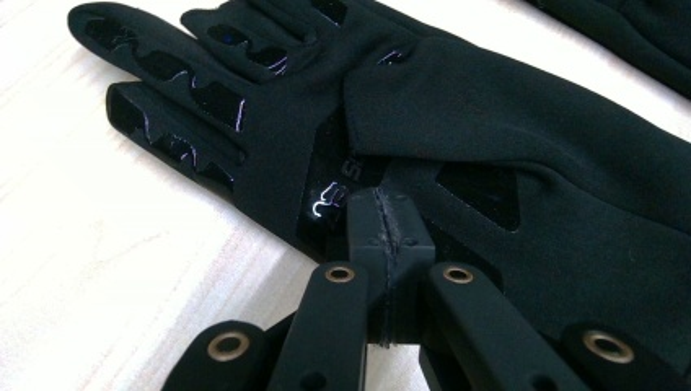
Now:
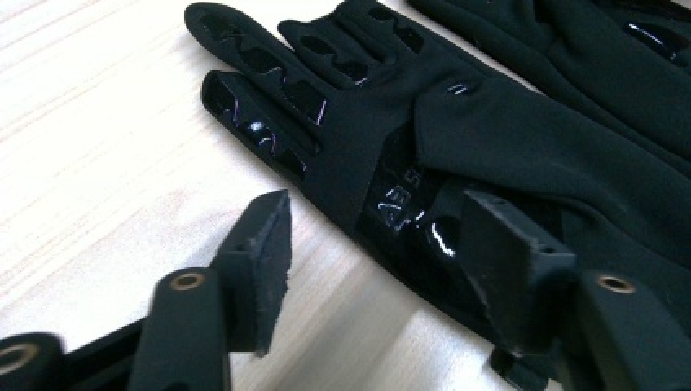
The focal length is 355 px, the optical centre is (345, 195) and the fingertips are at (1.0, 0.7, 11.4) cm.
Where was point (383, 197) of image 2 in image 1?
[319, 198]
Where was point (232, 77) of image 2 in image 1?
[136, 88]
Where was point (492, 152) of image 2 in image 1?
[434, 126]
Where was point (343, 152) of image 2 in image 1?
[270, 155]
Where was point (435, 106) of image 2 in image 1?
[366, 83]
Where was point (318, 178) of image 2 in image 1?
[248, 188]
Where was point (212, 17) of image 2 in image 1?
[99, 21]
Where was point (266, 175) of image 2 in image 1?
[194, 189]
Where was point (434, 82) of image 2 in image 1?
[364, 54]
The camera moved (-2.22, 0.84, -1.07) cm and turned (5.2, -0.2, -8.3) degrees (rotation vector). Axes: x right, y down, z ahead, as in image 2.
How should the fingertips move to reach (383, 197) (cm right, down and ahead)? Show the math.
Same point in image 1: (319, 198)
Lens distortion: small
Without the rotation = (319, 198) rotated by (-5.2, 0.2, 8.3) degrees = (318, 226)
Shift in x = 318 - 383 = -65 px
Pixels from centre = 318 - 345 = -27 px
Depth = (focal length * move right - pixels from centre * move ahead) / shift = (355 * (-2.22) - (-27) * (-1.07)) / (-65) = (-788.1 - 28.89) / (-65) = -816.99 / (-65) = 12.6 cm
Right of the camera = (x - centre x) * depth / focal length = (383 - 345) * 12.6 / 355 = 1.3 cm
Down from the camera = (y - centre y) * depth / focal length = (197 - 195) * 12.6 / 355 = 0.1 cm
Offset = (right, down, depth) - fingertips = (1.3, 0.1, 12.6) - (1.0, 0.7, 11.4) = (0.3, -0.6, 1.2) cm
Would the fingertips close on that exact spot? maybe
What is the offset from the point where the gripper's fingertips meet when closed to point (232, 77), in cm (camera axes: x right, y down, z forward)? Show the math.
Same point in image 1: (136, 88)
Lens distortion: small
Without the rotation = (136, 88) rotated by (-5.2, 0.2, 8.3) degrees = (158, 95)
Shift in x = 158 - 232 = -74 px
Pixels from centre = 158 - 345 = -187 px
Depth = (focal length * move right - pixels from centre * move ahead) / shift = (355 * (-2.22) - (-187) * (-1.07)) / (-74) = (-788.1 - 200.09) / (-74) = -988.19 / (-74) = 13.4 cm
Right of the camera = (x - centre x) * depth / focal length = (232 - 345) * 13.4 / 355 = -4.3 cm
Down from the camera = (y - centre y) * depth / focal length = (77 - 195) * 13.4 / 355 = -4.5 cm
Offset = (right, down, depth) - fingertips = (-4.3, -4.5, 13.4) - (1.0, 0.7, 11.4) = (-5.3, -5.2, 2.0) cm
Would the fingertips close on that exact spot? no
